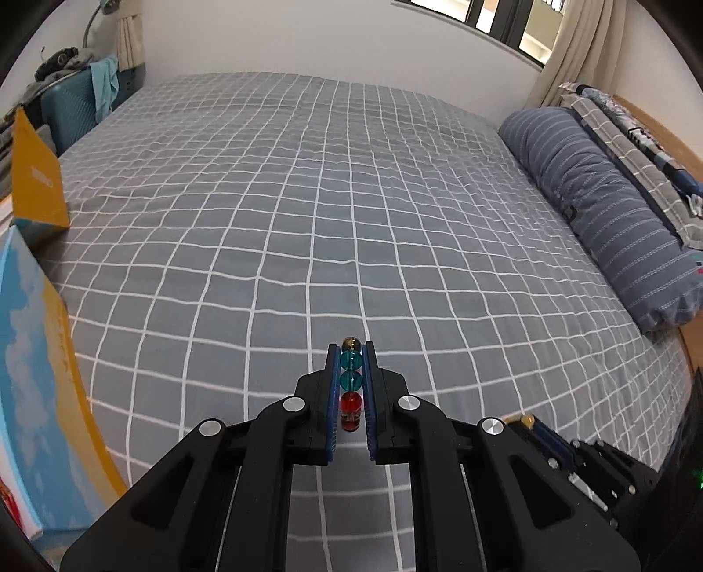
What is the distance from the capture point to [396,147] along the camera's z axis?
0.55 metres

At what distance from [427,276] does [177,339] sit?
25.6 centimetres

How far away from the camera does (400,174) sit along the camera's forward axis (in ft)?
1.53

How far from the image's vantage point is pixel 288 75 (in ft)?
2.37

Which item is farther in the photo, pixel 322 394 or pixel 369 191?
pixel 369 191

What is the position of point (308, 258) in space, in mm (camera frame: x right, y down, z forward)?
(-42, -31, 275)

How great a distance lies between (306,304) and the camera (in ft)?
0.78

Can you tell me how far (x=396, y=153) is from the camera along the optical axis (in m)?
0.53

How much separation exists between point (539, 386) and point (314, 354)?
237mm

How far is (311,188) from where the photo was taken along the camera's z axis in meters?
0.37

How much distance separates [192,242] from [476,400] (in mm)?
322

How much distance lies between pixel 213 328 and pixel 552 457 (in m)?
0.26

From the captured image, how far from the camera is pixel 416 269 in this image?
0.29m

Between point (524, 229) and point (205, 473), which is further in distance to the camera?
point (524, 229)

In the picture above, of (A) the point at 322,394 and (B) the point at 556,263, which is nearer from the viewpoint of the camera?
(A) the point at 322,394

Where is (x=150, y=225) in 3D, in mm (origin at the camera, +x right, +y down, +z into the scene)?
(-247, -79, 262)

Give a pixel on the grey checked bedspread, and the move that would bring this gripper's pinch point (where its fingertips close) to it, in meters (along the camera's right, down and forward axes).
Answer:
(307, 184), offset (-0.061, -0.188, 0.245)

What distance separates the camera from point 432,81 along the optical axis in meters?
0.78
